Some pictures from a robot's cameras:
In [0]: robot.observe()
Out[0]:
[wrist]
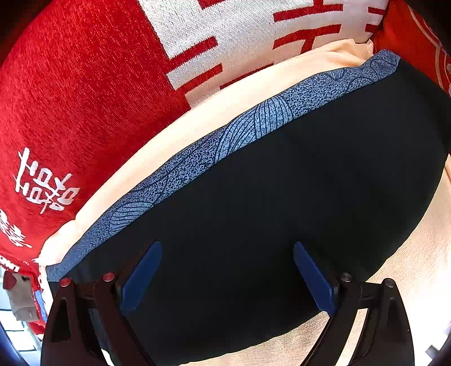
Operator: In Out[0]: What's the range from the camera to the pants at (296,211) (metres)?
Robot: 0.120
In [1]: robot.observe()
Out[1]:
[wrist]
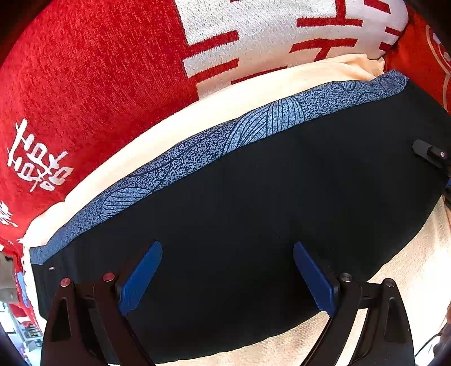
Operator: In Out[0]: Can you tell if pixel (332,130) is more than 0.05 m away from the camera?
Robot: yep
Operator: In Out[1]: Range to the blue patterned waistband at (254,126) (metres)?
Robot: 0.138
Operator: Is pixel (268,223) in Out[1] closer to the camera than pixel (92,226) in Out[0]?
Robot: yep
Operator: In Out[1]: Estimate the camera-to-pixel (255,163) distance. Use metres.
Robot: 0.136
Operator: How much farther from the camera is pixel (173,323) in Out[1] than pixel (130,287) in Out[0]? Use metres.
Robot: 0.050
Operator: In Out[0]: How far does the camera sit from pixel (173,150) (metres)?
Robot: 0.176
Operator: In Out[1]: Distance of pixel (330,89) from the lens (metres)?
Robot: 0.127
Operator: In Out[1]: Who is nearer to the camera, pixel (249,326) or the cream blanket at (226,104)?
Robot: pixel (249,326)
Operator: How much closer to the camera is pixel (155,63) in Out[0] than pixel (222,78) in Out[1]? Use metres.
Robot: 0.044
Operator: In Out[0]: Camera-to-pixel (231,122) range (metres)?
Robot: 0.146
